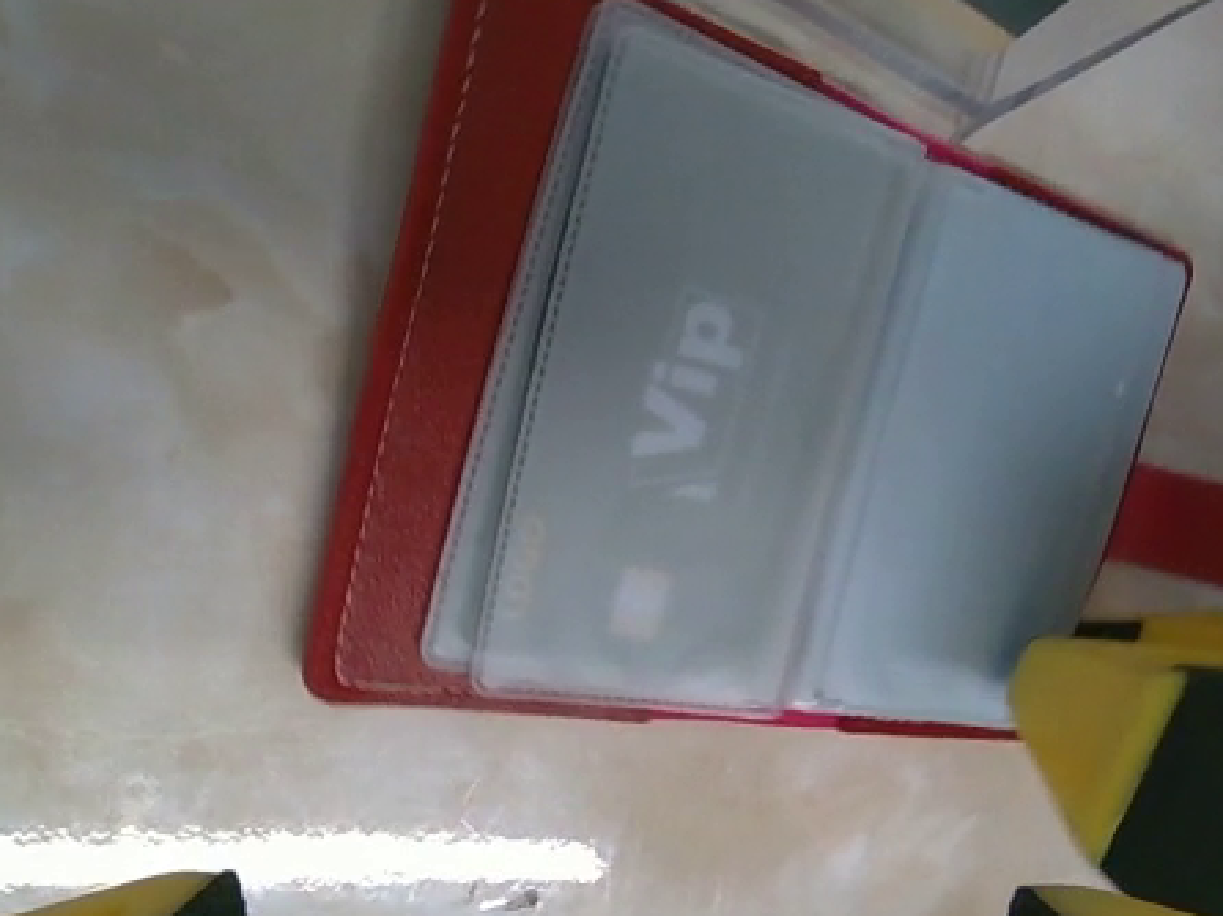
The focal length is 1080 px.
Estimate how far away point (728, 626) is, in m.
0.17
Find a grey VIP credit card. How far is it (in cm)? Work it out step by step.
Pixel: (736, 220)
Edge pixels: (596, 698), (767, 74)
Apparent span = sqrt((767 - 596)^2 + (698 - 74)^2) = 647 px
Real span ≈ 9.6 cm
Distance = focal length * real span / apparent span = 1080 * 9.6 / 647 = 16.0 cm
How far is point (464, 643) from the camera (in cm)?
15.7
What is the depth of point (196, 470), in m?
0.14
